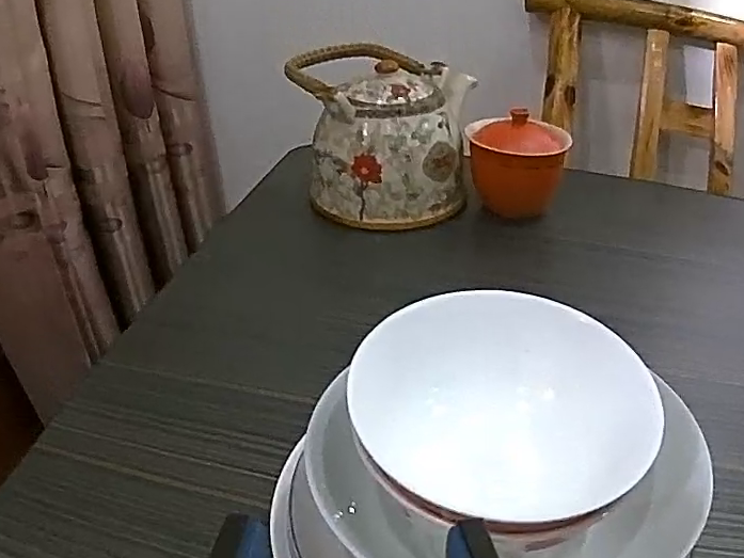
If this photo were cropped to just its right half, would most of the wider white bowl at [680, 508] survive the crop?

yes

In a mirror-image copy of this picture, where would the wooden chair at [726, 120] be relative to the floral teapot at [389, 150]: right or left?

left

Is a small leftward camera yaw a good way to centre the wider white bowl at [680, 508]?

no

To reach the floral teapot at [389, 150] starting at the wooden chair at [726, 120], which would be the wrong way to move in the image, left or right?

right

